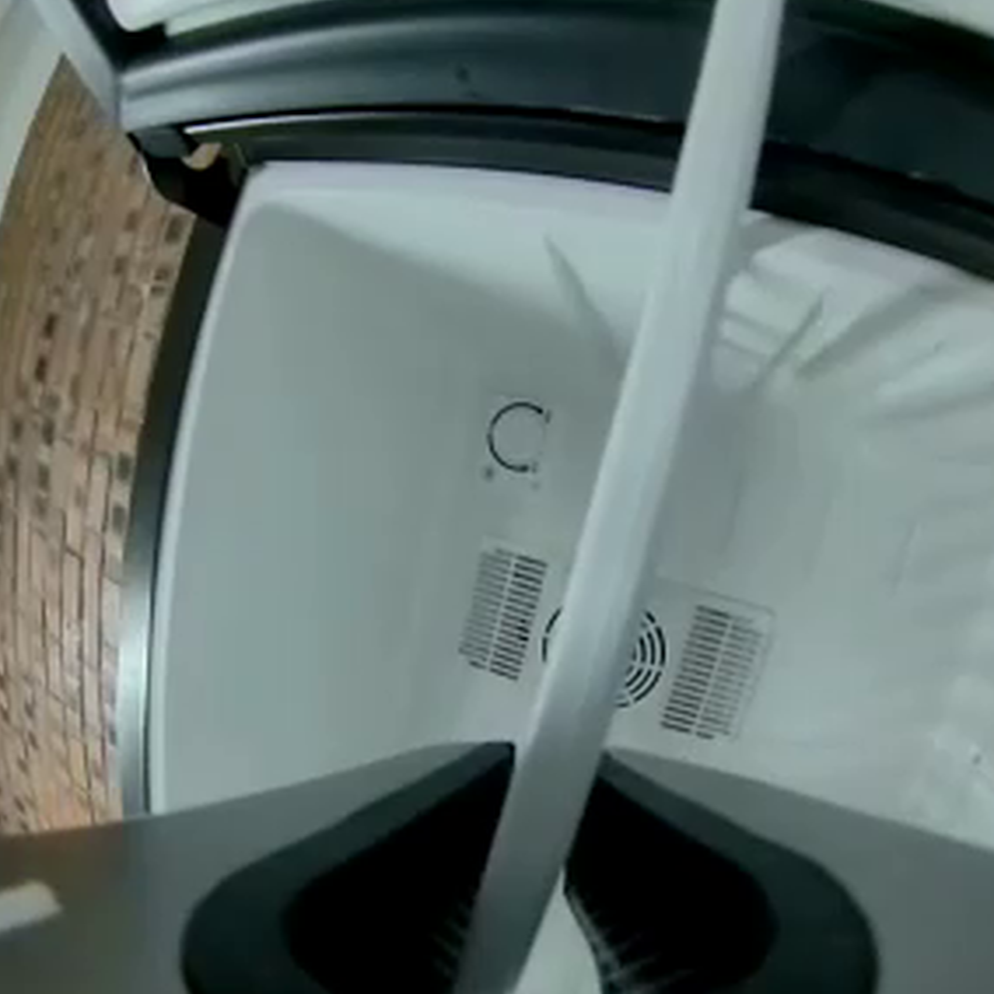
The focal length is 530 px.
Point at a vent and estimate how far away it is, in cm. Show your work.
Location: (509, 586)
Endpoints: (488, 670), (515, 554)
Apparent span = √((515 − 488)² + (670 − 554)²) = 119 px
Real span ≈ 8.4 cm
Distance from the camera = focal length × real span / apparent span = 530 × 8.4 / 119 = 37.4 cm
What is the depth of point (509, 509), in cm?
34.7
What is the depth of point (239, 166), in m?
0.148
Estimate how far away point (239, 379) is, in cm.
17.0
